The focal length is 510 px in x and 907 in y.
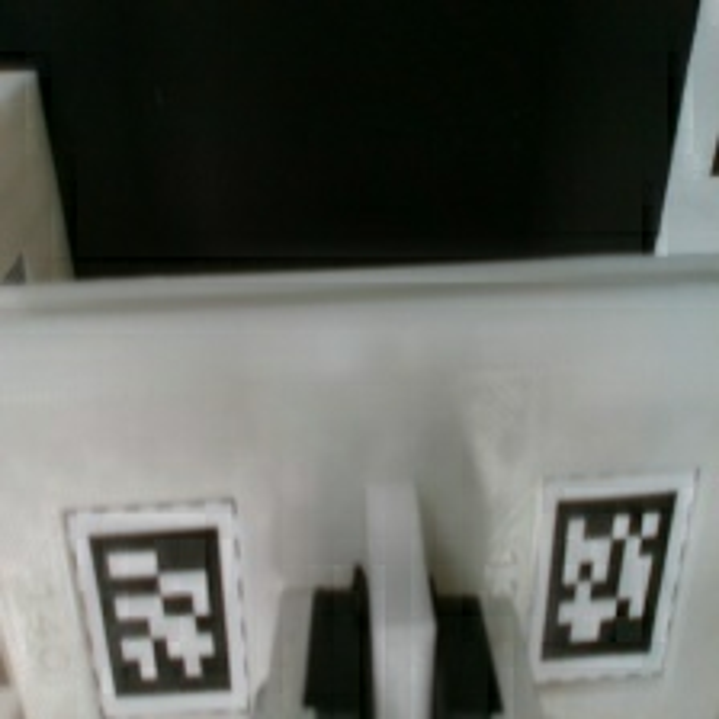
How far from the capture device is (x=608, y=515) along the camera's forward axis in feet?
0.370

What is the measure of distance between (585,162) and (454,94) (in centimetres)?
3.5

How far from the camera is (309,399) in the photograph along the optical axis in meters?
0.102

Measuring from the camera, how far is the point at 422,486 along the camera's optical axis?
10.9 cm

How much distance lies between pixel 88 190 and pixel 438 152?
86 mm

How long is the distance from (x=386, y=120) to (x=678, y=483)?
0.080 m

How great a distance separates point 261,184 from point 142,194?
29 millimetres

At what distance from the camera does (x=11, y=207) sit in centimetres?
10.6

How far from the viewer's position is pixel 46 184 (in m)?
0.118

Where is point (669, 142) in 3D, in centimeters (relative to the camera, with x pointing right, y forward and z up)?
(7.6, 12.7, 3.0)

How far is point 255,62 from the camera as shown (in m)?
0.118

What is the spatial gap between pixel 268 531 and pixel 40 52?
0.080 metres

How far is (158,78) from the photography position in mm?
118

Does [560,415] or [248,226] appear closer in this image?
[560,415]

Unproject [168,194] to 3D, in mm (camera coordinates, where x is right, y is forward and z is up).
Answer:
(-49, 126, 22)

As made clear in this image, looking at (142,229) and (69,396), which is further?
(142,229)

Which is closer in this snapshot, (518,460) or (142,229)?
(518,460)

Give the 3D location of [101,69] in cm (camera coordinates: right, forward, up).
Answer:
(-6.0, 11.7, 3.7)

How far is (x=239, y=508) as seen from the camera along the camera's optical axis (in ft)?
0.354

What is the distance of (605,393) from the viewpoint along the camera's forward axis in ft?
0.345

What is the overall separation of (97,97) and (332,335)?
2.64 inches
